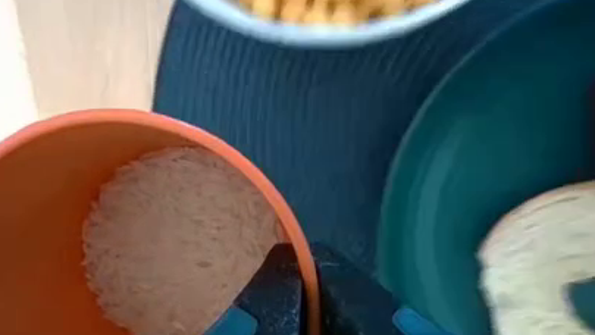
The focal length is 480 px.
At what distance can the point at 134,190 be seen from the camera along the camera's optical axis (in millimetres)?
126

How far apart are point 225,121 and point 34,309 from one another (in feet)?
0.445

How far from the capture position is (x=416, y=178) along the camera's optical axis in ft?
0.649

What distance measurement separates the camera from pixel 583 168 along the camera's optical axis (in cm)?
19.4

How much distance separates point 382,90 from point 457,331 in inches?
4.22

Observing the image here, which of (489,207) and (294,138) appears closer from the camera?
(489,207)

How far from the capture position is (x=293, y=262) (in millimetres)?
93

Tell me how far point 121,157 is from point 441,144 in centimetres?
13.0

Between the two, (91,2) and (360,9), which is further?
(91,2)

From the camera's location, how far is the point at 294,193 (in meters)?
0.225

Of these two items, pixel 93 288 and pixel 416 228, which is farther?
pixel 416 228

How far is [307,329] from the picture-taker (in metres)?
0.088

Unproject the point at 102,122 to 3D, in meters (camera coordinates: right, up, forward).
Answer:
(-0.038, 0.009, 0.088)

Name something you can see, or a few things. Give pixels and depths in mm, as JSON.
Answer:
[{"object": "small orange cup", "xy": [2, 262], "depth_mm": 103}]

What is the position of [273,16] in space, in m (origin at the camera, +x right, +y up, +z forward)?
(-0.010, 0.058, 0.186)

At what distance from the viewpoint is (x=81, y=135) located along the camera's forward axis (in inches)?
3.71

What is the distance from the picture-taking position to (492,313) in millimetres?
198

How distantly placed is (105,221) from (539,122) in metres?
0.166
